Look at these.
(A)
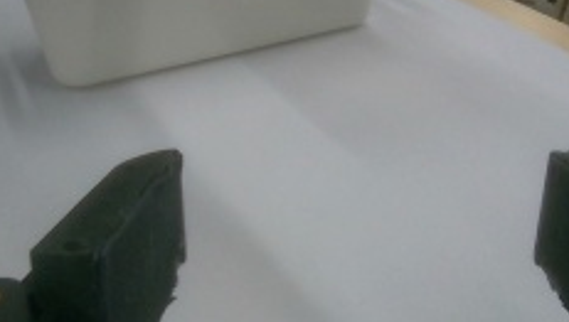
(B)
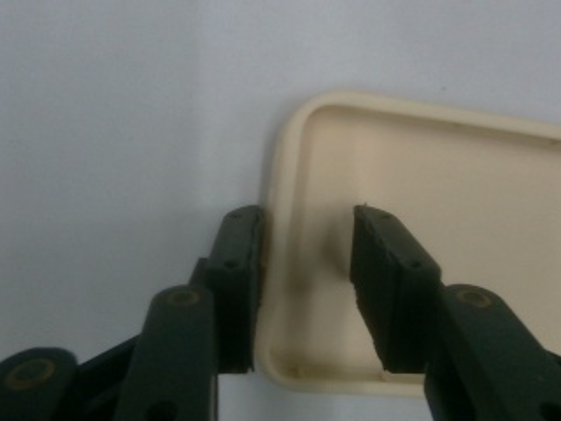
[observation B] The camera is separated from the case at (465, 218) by one hundred twenty millimetres.
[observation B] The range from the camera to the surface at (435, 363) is sixty-six millimetres.
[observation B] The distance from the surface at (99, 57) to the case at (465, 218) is one hundred sixteen millimetres.
